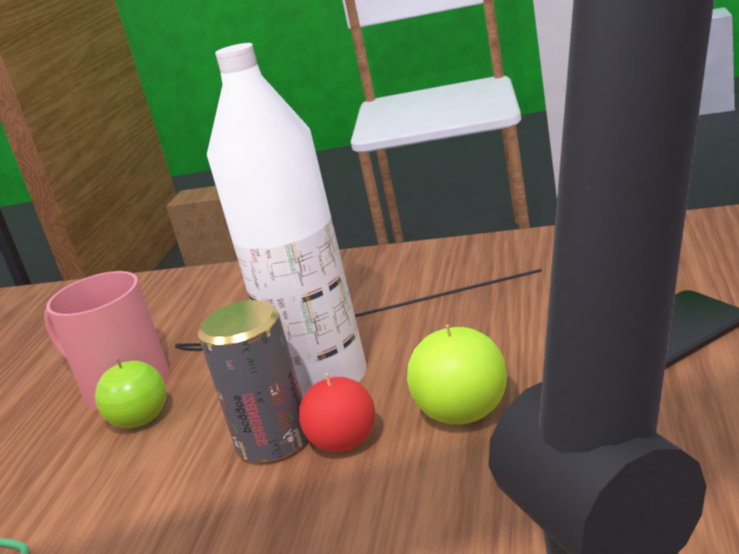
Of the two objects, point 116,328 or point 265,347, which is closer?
point 265,347

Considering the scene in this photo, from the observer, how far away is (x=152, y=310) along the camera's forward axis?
3.449ft

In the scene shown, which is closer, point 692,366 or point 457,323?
point 692,366

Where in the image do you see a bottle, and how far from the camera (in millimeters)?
[282, 220], 728 millimeters

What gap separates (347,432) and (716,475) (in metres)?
0.270

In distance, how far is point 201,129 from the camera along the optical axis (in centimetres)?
387.8

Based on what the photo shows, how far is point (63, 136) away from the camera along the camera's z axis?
2.577m

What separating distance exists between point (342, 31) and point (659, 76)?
3.477 m

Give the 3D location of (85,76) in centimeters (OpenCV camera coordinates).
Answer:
(-86.9, -61.3, 272.4)

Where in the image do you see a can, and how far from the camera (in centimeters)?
(254, 379), 69.5 centimeters

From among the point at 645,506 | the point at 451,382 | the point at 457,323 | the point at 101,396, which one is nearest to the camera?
the point at 645,506

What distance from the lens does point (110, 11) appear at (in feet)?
9.567

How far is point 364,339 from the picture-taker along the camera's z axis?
2.907ft

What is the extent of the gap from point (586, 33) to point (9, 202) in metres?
4.163

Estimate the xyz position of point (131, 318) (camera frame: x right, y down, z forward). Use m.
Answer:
(-0.225, 0.039, 0.844)

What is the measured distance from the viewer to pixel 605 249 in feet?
1.094

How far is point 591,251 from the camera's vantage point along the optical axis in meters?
0.337

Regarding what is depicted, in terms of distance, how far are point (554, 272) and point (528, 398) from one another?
7.1 cm

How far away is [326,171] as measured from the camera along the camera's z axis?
360.9 cm
